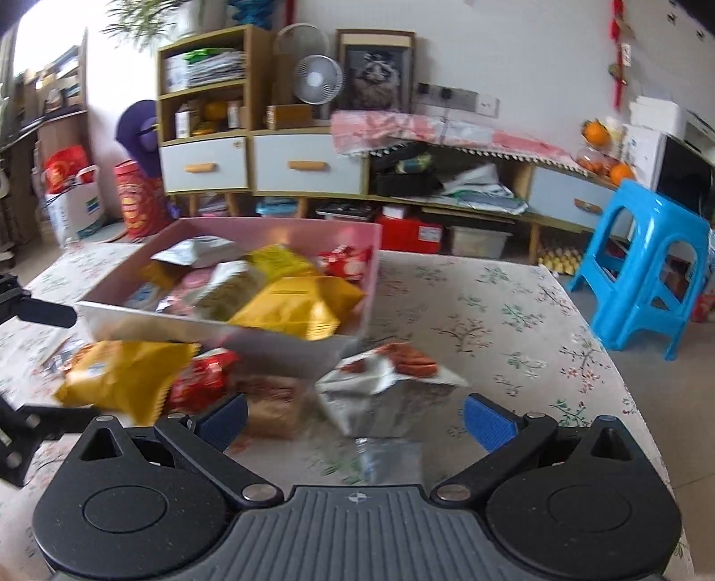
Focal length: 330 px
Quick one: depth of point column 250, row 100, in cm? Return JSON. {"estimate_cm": 87.0}
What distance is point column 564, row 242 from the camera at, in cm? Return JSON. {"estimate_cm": 114.7}
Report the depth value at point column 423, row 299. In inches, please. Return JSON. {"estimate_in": 12.6}
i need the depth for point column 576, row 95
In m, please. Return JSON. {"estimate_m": 0.881}
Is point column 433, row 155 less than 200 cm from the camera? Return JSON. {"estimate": true}
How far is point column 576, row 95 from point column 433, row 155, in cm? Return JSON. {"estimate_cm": 71.7}
